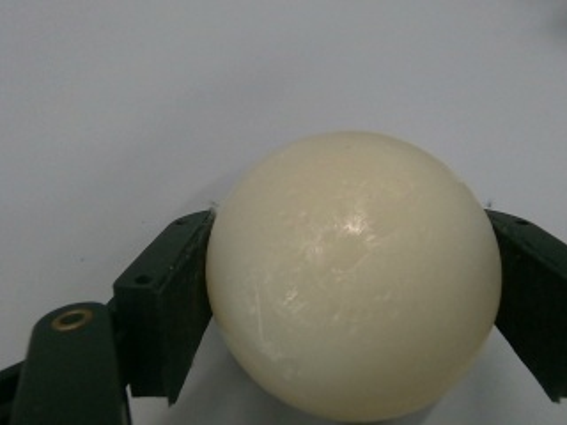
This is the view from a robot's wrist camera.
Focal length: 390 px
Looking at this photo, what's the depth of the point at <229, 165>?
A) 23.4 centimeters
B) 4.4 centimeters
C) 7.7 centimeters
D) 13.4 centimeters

D

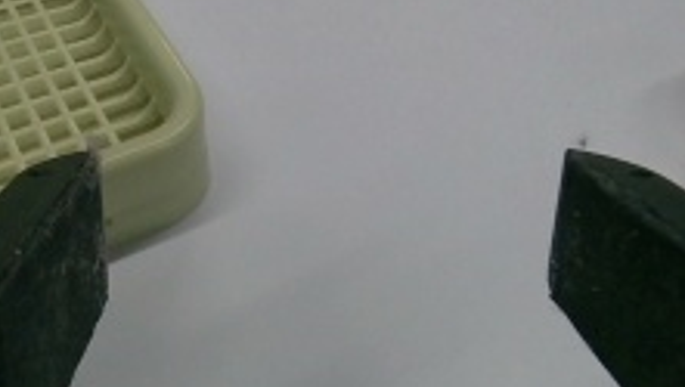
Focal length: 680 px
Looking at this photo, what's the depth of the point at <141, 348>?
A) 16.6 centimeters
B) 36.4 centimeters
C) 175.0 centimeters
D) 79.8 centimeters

A

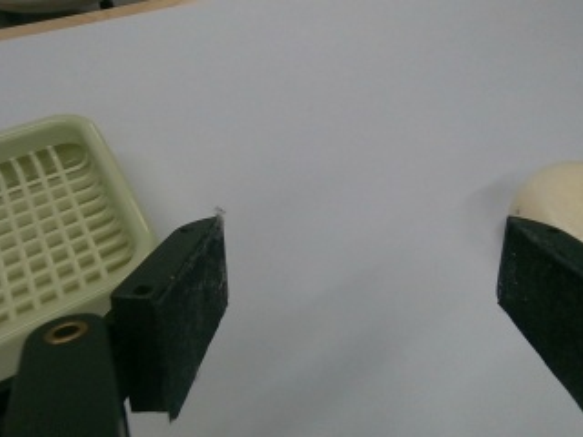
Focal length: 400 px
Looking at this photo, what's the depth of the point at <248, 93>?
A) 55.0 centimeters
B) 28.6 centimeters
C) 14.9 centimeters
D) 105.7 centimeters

B

